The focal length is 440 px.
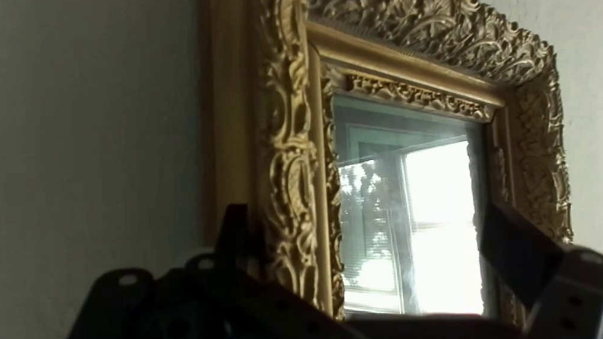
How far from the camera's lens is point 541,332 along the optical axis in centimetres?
8.2

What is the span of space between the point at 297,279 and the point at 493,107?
241 millimetres

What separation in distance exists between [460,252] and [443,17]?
15.1cm

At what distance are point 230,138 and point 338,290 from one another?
0.09m

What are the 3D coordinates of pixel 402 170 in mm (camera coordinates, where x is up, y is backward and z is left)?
(-1, -251, -57)

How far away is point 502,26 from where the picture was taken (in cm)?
27.6

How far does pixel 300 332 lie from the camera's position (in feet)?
0.27

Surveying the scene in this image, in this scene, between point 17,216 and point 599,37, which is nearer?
point 17,216

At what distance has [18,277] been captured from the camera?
133 mm

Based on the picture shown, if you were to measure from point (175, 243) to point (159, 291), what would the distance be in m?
0.06

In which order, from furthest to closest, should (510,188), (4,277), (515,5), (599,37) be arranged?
(599,37), (515,5), (510,188), (4,277)

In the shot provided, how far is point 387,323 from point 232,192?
0.08 m

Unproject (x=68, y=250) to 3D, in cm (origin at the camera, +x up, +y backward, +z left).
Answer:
(-2.7, -14.3, 7.7)

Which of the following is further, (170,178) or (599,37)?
(599,37)

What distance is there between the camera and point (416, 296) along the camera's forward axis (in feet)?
0.83

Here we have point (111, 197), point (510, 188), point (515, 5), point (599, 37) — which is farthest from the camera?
point (599, 37)

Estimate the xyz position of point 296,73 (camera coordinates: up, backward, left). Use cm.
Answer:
(3.3, -15.1, 0.2)

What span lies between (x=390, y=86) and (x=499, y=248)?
0.354ft

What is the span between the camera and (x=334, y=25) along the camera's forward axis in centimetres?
19.7

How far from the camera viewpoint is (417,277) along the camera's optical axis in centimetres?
25.4

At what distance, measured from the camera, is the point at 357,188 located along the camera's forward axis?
0.22 meters

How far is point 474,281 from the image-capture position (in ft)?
0.99
